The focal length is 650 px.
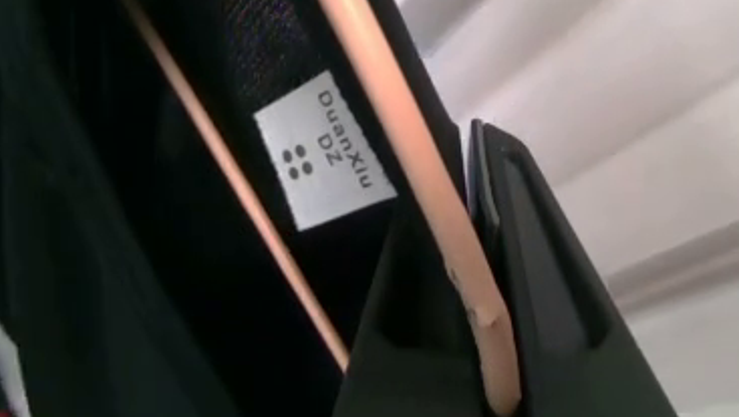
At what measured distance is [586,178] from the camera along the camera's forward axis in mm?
1001

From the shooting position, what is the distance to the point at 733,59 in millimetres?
775

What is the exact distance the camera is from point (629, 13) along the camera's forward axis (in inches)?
35.37

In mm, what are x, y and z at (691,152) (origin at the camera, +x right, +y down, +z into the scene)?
(431, -76, 844)

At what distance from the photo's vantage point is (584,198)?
1008mm

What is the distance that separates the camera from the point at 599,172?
977 millimetres

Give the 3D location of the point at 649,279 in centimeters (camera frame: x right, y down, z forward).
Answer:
(41.2, 10.4, 94.6)

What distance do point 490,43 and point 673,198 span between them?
1.491ft

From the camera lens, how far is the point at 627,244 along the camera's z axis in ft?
3.143

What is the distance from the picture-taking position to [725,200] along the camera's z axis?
817 millimetres

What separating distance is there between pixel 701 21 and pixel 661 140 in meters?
0.168

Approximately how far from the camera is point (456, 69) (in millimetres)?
1255

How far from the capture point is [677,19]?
827 millimetres

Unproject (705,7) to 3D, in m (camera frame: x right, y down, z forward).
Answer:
(0.431, -0.258, 0.793)
